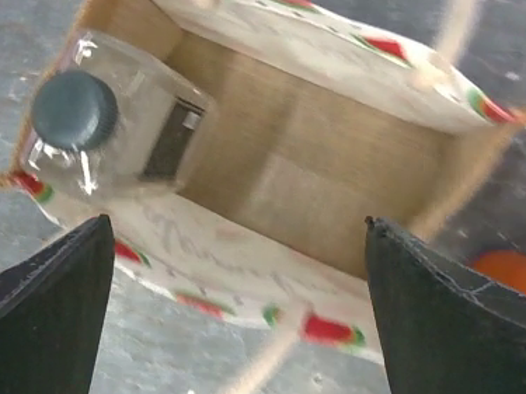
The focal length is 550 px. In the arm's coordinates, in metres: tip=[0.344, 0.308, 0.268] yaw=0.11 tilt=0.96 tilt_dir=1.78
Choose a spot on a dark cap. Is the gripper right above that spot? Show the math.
Dark cap: at (73, 107)
Going straight down, the gripper lands at: (288, 218)
Offset right in the picture ≈ -0.080 m
Offset up in the picture ≈ 0.050 m
Picture right, in the arm's axes = (cos(yaw), sin(yaw)) = (cos(0.11), sin(0.11)) = (0.994, 0.110)
Picture up, in the arm's axes = (-sin(yaw), cos(yaw)) = (-0.110, 0.994)
Move = offset right * picture right + offset up * picture up = -0.080 * (0.994, 0.110) + 0.050 * (-0.110, 0.994) = (-0.085, 0.041) m
Target = tip + move = (0.344, 0.308) + (-0.085, 0.041) = (0.259, 0.349) m
Distance to move = sqrt((-0.085)^2 + 0.041^2) = 0.094 m
Lined up (within 0.02 m)? 0.094 >= 0.02, so no
